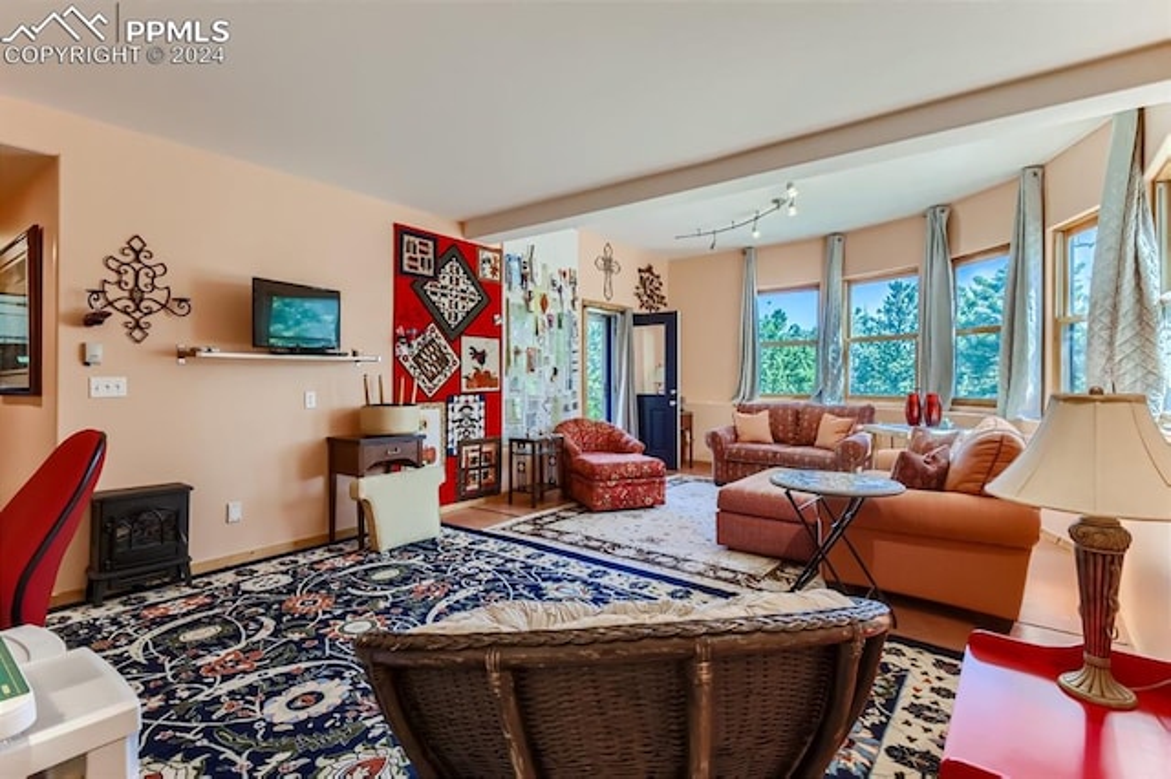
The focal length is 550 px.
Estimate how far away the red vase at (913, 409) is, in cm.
488.7
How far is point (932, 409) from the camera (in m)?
4.852
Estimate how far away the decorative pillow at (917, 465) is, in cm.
303.7
